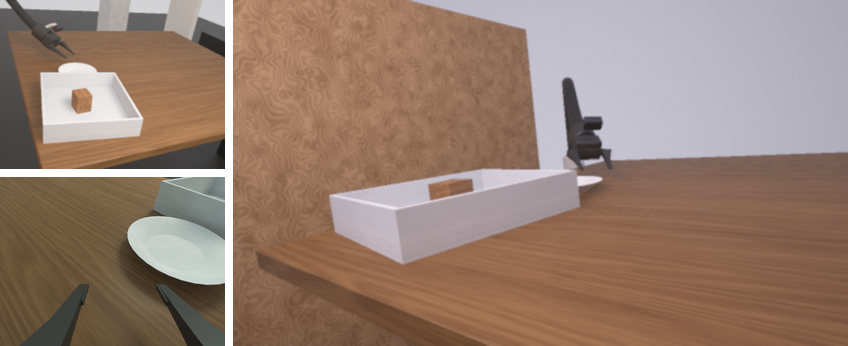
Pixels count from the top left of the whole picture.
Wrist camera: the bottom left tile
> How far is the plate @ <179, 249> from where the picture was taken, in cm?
21.8
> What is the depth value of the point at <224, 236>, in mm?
242
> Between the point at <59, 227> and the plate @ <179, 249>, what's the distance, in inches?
8.3
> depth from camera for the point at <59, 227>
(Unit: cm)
24.1
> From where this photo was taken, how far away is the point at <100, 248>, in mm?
208
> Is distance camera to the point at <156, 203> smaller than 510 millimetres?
yep
